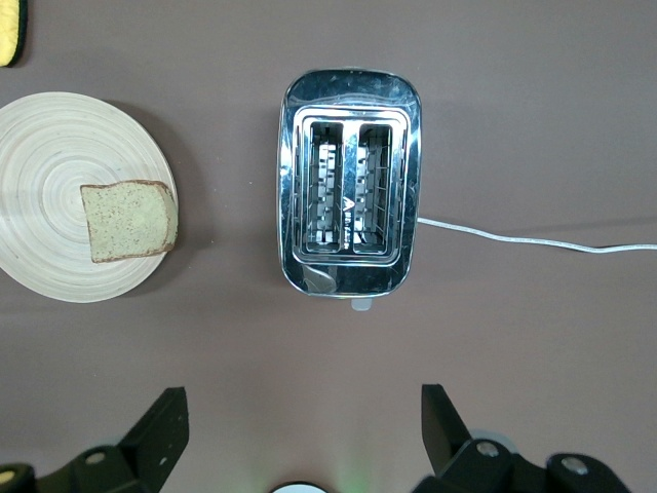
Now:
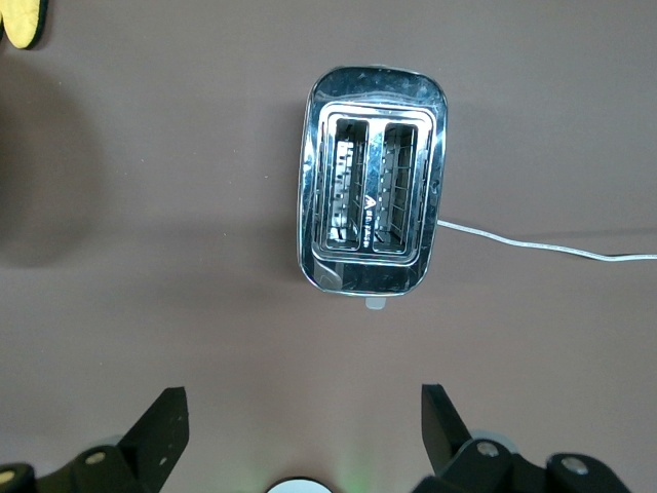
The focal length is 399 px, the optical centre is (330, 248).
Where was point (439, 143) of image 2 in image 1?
[415, 142]
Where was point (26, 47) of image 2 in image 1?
[7, 65]
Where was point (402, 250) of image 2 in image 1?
[383, 250]
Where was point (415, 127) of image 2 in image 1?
[390, 127]
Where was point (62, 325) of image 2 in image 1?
[54, 338]
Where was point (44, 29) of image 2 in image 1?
[24, 46]
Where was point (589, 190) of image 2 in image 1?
[574, 182]
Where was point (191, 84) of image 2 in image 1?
[172, 94]
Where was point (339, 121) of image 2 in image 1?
[314, 124]
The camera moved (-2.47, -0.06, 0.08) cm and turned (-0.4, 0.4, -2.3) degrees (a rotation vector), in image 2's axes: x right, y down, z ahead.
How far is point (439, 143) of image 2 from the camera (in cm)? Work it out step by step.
In image 1: (415, 142)
Lens distortion: small
With the camera's turn undone = (415, 142) rotated by (0.4, -0.4, 2.3) degrees = (416, 143)
Disparity in x = 416 - 439 = -23 px
Pixels from centre = 416 - 330 = 86 px
Depth = (focal length · move right - pixels from centre · move ahead) / disparity = (399 · (-2.47) - 86 · 0.08) / (-23) = (-985.53 - 6.88) / (-23) = -992.41 / (-23) = 43.1 cm
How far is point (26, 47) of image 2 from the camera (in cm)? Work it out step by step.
In image 1: (7, 65)
Lens distortion: small
With the camera's turn undone = (7, 65) rotated by (0.4, -0.4, 2.3) degrees = (9, 48)
Disparity in x = 9 - 26 = -17 px
Pixels from centre = 9 - 330 = -321 px
Depth = (focal length · move right - pixels from centre · move ahead) / disparity = (399 · (-2.47) - (-321) · 0.08) / (-17) = (-985.53 - (-25.68)) / (-17) = -959.85 / (-17) = 56.5 cm
